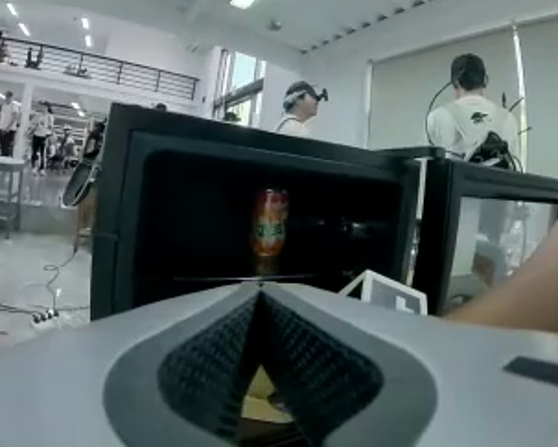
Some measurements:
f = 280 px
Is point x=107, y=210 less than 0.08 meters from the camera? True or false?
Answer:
false
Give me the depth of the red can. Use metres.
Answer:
0.444
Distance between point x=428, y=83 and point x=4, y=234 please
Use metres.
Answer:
4.628
